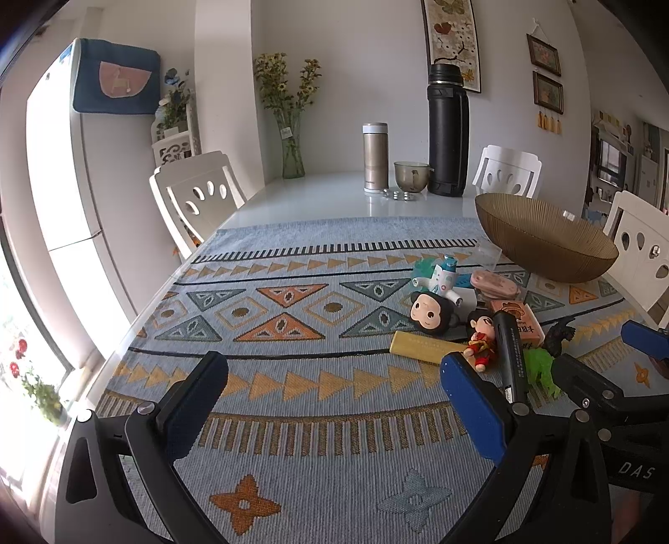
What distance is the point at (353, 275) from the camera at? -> about 0.31 m
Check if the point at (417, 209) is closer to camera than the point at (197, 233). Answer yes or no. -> yes
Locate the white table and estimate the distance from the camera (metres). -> (326, 197), 0.64 m
